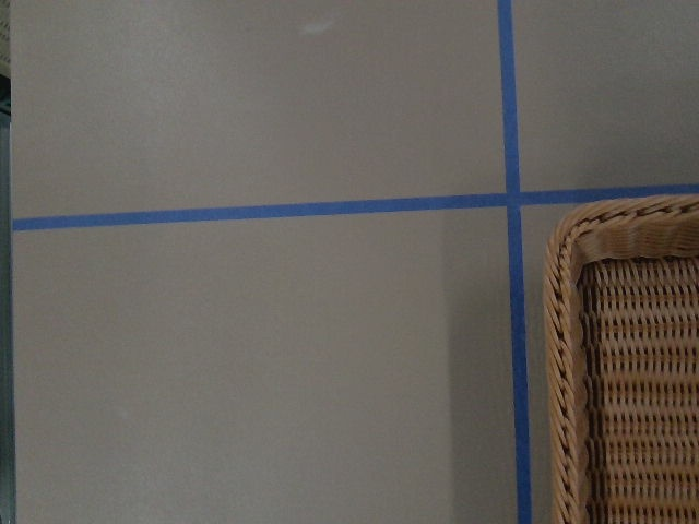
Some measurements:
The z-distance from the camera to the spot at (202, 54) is 408 millimeters.
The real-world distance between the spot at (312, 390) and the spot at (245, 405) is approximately 54 millimeters.
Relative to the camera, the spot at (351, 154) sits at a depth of 389 millimeters.
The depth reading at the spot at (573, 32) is 375 millimeters.
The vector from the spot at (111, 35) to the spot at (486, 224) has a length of 341 millimeters.
